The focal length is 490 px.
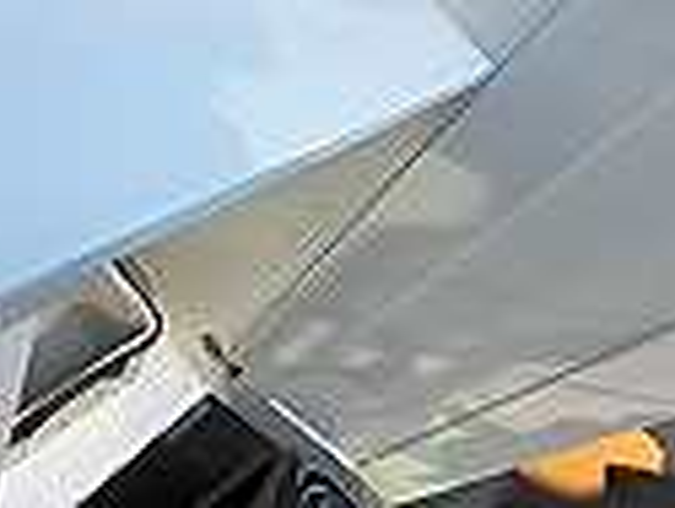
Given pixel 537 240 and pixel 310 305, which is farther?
pixel 310 305

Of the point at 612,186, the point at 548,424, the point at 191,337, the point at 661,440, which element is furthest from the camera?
the point at 661,440

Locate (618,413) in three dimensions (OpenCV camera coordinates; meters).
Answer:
(0.323, 0.184, 0.538)

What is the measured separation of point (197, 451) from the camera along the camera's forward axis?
0.90m

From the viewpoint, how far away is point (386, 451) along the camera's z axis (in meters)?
0.79

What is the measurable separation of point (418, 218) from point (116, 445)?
24.24 inches

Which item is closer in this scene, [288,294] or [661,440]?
[288,294]

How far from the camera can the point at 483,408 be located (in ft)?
2.07

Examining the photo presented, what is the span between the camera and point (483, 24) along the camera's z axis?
38.4 centimetres

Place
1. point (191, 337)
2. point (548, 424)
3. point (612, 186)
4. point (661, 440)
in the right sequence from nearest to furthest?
1. point (612, 186)
2. point (548, 424)
3. point (191, 337)
4. point (661, 440)

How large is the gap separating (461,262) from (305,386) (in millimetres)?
384

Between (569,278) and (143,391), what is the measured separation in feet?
2.32

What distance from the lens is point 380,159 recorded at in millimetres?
499

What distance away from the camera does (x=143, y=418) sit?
0.82 m

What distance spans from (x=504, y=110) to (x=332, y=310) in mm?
352

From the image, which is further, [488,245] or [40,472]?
[40,472]

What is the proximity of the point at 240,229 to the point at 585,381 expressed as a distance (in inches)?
18.34

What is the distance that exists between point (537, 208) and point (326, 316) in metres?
0.33

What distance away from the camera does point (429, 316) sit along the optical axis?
58.7 cm

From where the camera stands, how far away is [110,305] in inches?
31.43

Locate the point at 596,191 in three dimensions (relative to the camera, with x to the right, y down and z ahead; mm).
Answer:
(223, -53, 409)

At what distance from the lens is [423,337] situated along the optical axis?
610 millimetres

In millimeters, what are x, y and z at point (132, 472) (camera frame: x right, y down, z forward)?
(-350, 375, 828)
